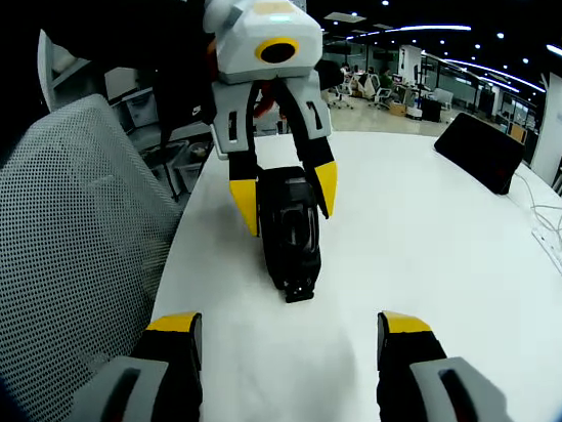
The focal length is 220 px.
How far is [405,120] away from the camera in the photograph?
360.5 centimetres

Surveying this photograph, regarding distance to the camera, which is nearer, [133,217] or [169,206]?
[133,217]

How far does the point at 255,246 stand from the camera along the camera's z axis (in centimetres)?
22.3

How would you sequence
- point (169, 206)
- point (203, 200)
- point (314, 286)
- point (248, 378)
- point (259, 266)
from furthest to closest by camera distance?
1. point (203, 200)
2. point (169, 206)
3. point (259, 266)
4. point (314, 286)
5. point (248, 378)

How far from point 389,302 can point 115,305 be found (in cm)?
24.7

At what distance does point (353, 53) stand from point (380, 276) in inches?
258.28

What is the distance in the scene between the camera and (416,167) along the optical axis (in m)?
0.358

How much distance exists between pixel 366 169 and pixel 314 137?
21.3 centimetres

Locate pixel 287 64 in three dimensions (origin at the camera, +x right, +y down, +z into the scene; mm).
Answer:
(4, -106, 131)

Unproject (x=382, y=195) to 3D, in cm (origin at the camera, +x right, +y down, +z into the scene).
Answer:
(14.5, -2.3, 28.7)

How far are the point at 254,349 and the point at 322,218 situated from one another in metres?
0.165

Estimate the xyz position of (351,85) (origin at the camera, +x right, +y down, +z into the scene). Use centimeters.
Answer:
(187.9, -336.4, 491.1)

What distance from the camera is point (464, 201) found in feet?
0.874

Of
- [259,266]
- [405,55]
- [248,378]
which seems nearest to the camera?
[248,378]

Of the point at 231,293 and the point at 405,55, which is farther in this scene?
the point at 405,55

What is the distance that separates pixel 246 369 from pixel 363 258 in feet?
0.483

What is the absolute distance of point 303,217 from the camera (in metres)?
0.153

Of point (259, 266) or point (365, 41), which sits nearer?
point (259, 266)

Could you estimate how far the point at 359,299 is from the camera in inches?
6.51

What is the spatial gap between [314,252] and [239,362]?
10.2 centimetres

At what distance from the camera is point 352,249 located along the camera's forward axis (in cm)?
21.2

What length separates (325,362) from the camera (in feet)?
0.414

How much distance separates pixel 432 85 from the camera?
13.370 ft
